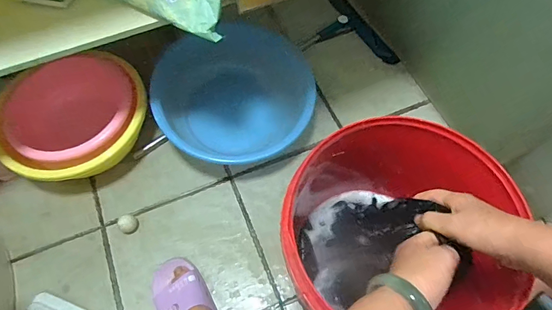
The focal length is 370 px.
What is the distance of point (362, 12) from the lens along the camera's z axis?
1100 millimetres

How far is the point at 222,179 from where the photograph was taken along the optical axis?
886 millimetres

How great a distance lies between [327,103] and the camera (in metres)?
0.99

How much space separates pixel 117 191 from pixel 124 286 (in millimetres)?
219

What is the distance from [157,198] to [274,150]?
0.975 feet

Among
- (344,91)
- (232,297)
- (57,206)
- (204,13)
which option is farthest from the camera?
(344,91)

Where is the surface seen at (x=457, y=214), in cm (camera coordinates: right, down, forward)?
(19.7, 6.4, 40.8)

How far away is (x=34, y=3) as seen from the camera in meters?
0.60

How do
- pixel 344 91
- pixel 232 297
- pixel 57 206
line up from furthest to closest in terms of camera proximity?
pixel 344 91
pixel 57 206
pixel 232 297

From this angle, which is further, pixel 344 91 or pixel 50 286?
pixel 344 91

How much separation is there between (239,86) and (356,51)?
1.178ft

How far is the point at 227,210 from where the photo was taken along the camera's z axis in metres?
0.84

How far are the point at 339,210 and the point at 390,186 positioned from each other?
0.11m

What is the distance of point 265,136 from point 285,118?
0.223 feet

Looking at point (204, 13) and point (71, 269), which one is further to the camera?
point (71, 269)

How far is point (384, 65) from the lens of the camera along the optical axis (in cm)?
105.4

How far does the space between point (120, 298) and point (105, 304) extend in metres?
0.03

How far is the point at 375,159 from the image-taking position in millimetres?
731

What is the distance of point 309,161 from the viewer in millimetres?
496

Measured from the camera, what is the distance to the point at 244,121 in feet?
3.10

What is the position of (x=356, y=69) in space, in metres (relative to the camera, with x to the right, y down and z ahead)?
(0.222, -0.238, 1.036)

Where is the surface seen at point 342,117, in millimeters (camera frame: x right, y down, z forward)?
(173, -96, 967)

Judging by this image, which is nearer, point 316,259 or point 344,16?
point 316,259
